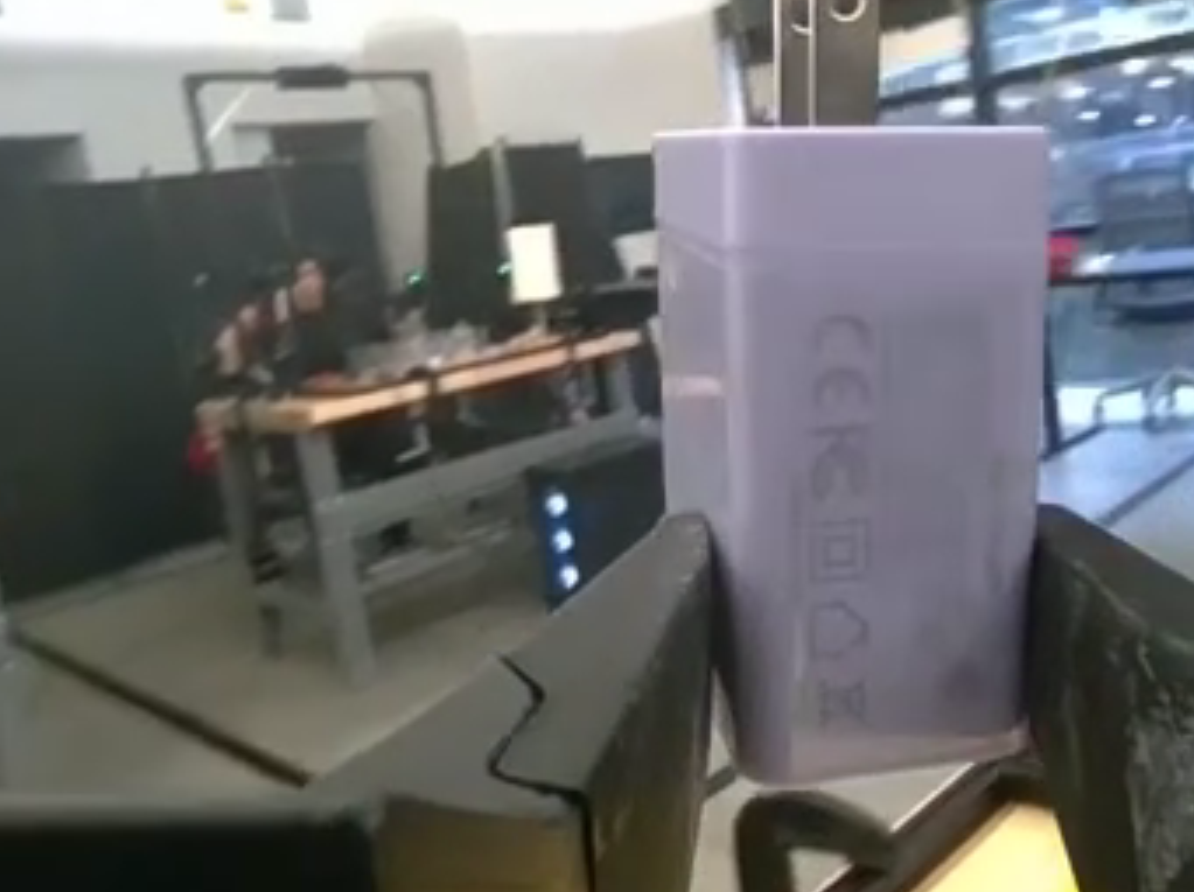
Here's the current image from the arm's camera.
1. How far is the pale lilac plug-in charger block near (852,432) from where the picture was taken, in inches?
I'd say 3.6 inches.
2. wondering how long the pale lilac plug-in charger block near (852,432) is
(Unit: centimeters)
I make the pale lilac plug-in charger block near (852,432) about 5.3 centimeters.
